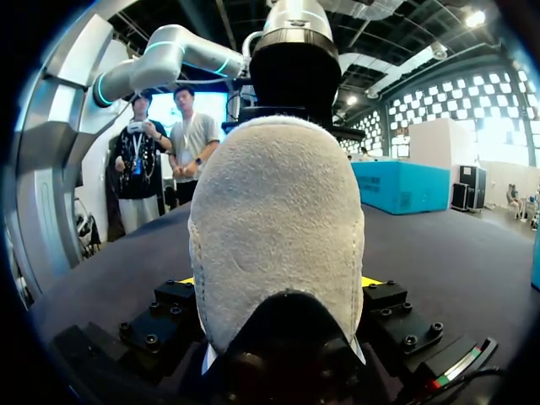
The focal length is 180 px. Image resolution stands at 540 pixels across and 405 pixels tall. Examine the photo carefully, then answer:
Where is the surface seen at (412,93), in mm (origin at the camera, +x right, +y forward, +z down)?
(4473, 3887, -3921)

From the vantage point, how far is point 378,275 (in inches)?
6.51

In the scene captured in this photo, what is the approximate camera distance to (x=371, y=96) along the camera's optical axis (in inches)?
203.49

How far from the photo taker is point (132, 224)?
43.39 inches

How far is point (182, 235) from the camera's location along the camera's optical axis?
0.290 m

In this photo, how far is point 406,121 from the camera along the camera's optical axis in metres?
4.550

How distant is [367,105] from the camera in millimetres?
5764

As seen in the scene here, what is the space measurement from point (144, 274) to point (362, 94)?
776.9 centimetres

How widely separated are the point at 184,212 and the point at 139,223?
118.4cm

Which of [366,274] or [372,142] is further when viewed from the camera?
[372,142]

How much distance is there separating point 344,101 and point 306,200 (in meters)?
7.718

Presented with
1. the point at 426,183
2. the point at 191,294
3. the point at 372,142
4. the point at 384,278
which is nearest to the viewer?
the point at 191,294

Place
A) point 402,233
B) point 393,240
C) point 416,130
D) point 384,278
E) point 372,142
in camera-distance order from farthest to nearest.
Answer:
point 372,142, point 416,130, point 402,233, point 393,240, point 384,278

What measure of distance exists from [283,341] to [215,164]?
65mm

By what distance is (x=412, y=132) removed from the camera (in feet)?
14.379

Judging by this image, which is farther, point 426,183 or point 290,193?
point 426,183

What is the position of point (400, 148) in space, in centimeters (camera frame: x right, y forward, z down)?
(421.9, 505.0, -211.3)

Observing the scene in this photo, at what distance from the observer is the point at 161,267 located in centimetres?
17.6

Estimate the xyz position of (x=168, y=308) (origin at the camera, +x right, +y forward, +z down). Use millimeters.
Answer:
(-54, 61, 48)

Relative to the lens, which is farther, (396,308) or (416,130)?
(416,130)

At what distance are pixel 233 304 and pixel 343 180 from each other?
2.30 inches

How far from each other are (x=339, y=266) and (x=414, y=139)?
21.389 ft

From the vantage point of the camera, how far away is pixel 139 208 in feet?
3.856
